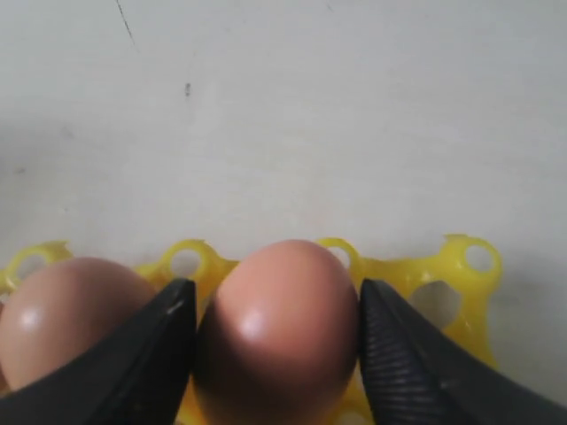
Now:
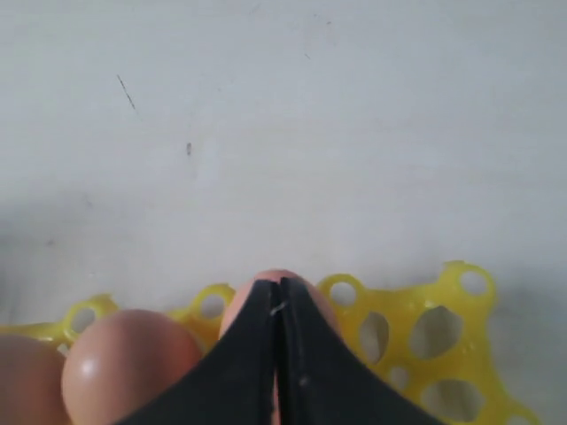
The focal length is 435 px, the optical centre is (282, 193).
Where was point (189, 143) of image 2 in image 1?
[188, 84]
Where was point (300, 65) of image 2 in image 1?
[316, 15]
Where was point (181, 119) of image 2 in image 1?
[181, 57]
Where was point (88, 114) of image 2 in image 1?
[80, 41]
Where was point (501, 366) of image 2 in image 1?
[495, 349]
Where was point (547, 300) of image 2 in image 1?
[550, 287]
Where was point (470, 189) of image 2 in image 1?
[482, 164]
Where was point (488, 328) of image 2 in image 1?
[485, 310]
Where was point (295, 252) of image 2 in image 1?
[290, 211]
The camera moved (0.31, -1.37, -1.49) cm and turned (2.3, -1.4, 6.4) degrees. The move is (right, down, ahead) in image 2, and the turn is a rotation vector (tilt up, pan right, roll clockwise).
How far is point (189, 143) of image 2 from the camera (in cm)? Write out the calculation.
Same point in image 1: (188, 84)
Lens distortion: small
Corrected for the turn = (188, 84) rotated by (-2.3, 1.4, -6.4) degrees = (189, 113)
Parallax in y = 113 - 143 = -30 px
Pixels from centre = 113 - 193 = -80 px
Depth = (focal length * move down - pixels from centre * move ahead) / parallax = (435 * (-1.37) - (-80) * (-1.49)) / (-30) = (-595.95 - 119.2) / (-30) = -715.15 / (-30) = 23.8 cm
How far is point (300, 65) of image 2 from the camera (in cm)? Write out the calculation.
Same point in image 1: (316, 15)
Lens distortion: small
Corrected for the turn = (316, 15) rotated by (-2.3, 1.4, -6.4) degrees = (307, 32)
Parallax in y = 32 - 65 = -33 px
Pixels from centre = 32 - 193 = -161 px
Depth = (focal length * move down - pixels from centre * move ahead) / parallax = (435 * (-1.37) - (-161) * (-1.49)) / (-33) = (-595.95 - 239.89) / (-33) = -835.84 / (-33) = 25.3 cm
